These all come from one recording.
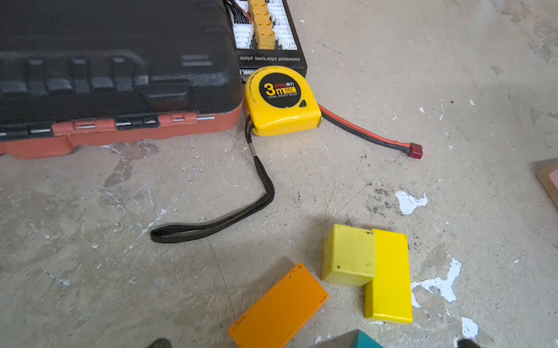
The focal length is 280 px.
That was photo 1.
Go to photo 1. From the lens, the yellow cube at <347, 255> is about 7 inches away.
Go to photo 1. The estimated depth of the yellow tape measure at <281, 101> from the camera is 9 inches.
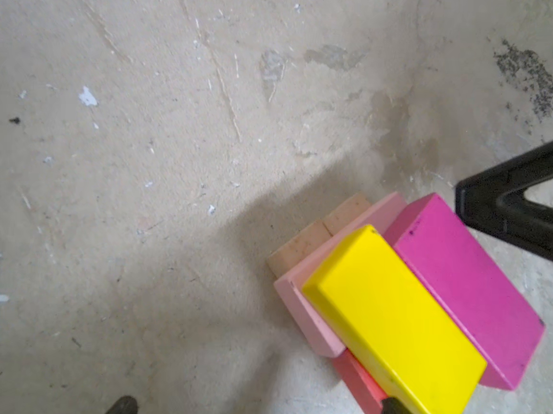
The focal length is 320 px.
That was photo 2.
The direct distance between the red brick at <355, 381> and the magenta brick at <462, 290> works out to 2 inches.
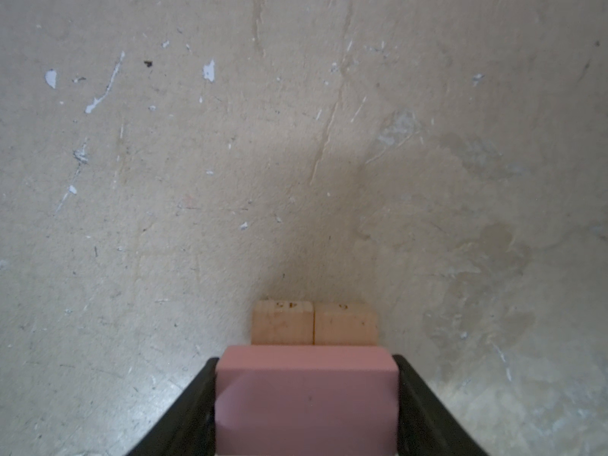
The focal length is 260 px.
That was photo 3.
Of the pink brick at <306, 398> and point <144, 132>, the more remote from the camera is point <144, 132>.
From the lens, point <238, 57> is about 5 inches away.
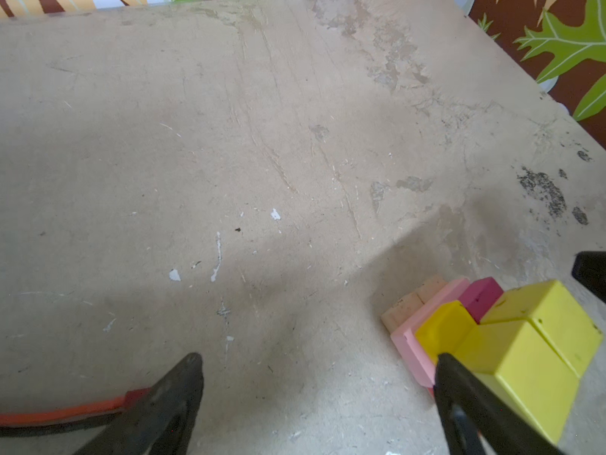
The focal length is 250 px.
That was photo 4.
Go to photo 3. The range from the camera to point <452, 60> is 5 inches.
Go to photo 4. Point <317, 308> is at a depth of 6 inches.
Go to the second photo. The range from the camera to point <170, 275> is 5 inches.
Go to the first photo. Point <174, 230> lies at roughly 8 inches from the camera.
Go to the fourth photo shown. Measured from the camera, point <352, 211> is 8 inches away.
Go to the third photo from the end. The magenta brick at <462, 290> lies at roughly 4 inches from the camera.
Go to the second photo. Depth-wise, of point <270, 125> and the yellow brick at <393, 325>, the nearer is the yellow brick at <393, 325>.
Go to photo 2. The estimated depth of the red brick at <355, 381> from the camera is 4 inches.
